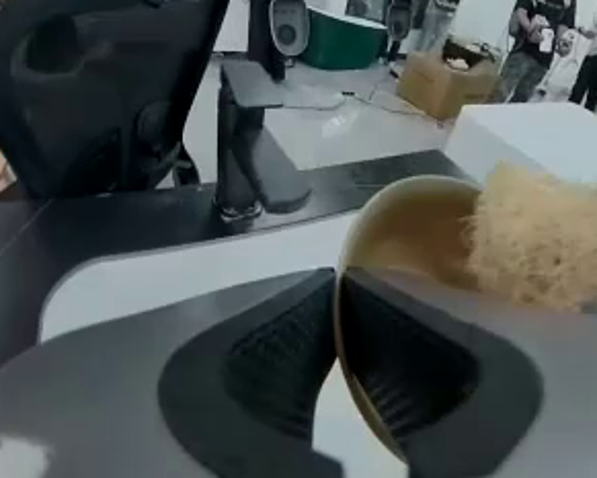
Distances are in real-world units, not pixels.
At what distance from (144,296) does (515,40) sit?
2577mm

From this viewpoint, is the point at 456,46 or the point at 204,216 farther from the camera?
the point at 456,46

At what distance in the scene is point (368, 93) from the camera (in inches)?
102.78

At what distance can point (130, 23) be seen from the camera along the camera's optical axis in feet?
1.045

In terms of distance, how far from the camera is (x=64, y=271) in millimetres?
316

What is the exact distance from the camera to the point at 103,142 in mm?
471

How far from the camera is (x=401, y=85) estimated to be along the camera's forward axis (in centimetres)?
261.9

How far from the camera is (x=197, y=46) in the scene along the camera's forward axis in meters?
0.556

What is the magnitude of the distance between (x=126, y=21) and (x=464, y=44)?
3039mm

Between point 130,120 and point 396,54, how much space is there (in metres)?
3.622

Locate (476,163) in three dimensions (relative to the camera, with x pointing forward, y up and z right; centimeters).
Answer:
(125.9, 30.2, 81.7)

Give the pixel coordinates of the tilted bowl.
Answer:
(409, 226)

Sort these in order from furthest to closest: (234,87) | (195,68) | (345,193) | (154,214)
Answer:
(195,68) > (345,193) > (154,214) > (234,87)

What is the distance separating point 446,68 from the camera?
6.959 ft

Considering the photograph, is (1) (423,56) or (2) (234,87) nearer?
(2) (234,87)

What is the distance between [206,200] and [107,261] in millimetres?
138

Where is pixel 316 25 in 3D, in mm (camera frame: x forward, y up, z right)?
(2605, 2120, 144)

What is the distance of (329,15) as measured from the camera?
2.463m
